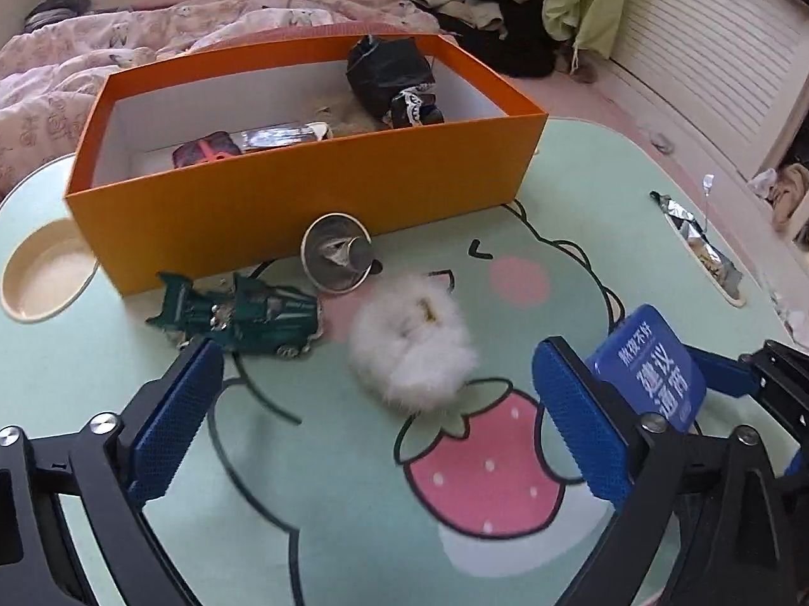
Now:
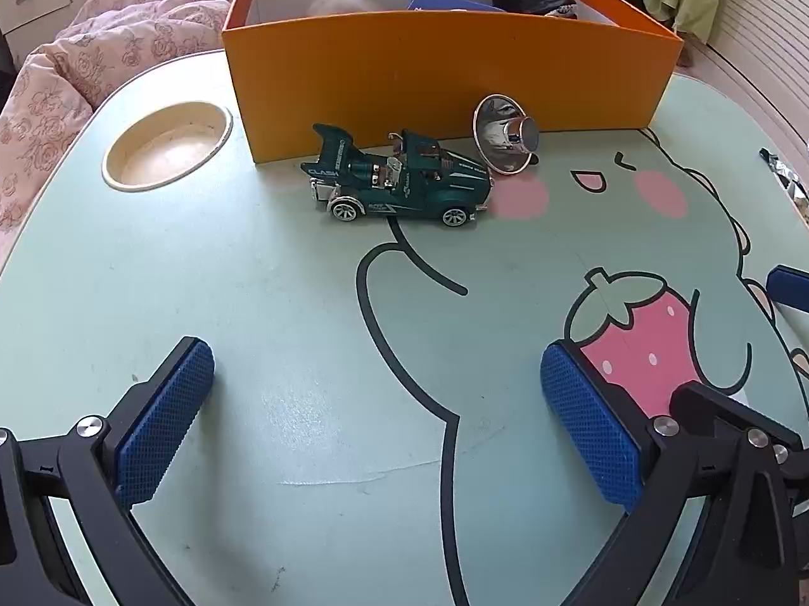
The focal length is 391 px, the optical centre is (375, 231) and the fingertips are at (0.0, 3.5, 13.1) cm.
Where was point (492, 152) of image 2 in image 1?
[328, 273]
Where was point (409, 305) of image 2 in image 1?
[251, 437]
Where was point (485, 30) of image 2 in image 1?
[316, 158]
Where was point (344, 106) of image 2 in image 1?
[187, 244]
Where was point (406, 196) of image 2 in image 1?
[240, 339]
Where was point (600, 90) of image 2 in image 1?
[450, 185]
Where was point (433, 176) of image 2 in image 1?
[260, 322]
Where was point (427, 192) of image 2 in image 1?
[259, 334]
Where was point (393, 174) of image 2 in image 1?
[226, 320]
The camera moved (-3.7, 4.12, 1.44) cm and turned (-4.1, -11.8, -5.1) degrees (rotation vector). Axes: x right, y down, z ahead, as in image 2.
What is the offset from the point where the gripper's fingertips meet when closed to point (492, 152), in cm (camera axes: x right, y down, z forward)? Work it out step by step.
Same point in image 1: (328, 273)
Lens distortion: small
Corrected for the turn = (328, 273) rotated by (4.1, 11.8, 5.1) degrees = (407, 244)
Parallax in y = 244 - 152 = 92 px
Pixels from centre = 244 - 231 = 13 px
Depth = (focal length × move down - pixels from centre × move ahead) / parallax = (391 × 4.12 - 13 × 1.44) / 92 = (1610.92 - 18.72) / 92 = 1592.2 / 92 = 17.3 cm
Right of the camera ≈ 5.4 cm
Down from the camera ≈ -3.7 cm
From the fingertips = (right, down, depth) - fingertips = (5.4, -3.7, 17.3) - (0.0, 3.5, 13.1) = (5.4, -7.2, 4.2) cm
Would the fingertips close on that exact spot? no
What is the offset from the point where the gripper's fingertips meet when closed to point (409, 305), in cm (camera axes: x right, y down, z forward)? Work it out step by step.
Same point in image 1: (251, 437)
Lens distortion: too large to triangulate
Depth by eye ≈ 12.7 cm
Right of the camera = (x - centre x) × depth / focal length = (409 - 375) × 12.7 / 391 = 1.1 cm
Down from the camera = (y - centre y) × depth / focal length = (305 - 231) × 12.7 / 391 = 2.4 cm
From the fingertips = (right, down, depth) - fingertips = (1.1, 2.4, 12.7) - (0.0, 3.5, 13.1) = (1.1, -1.1, -0.4) cm
Would the fingertips close on that exact spot? maybe
